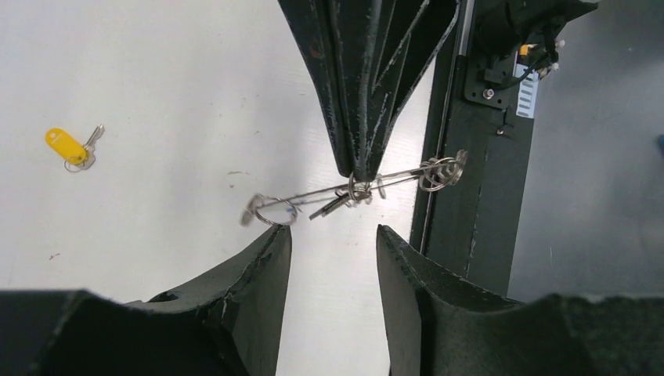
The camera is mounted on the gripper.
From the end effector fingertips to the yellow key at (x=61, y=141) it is 382 millimetres.
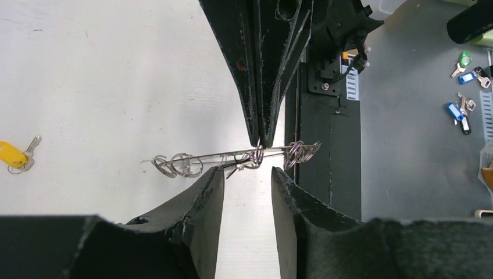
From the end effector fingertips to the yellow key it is 390 millimetres.
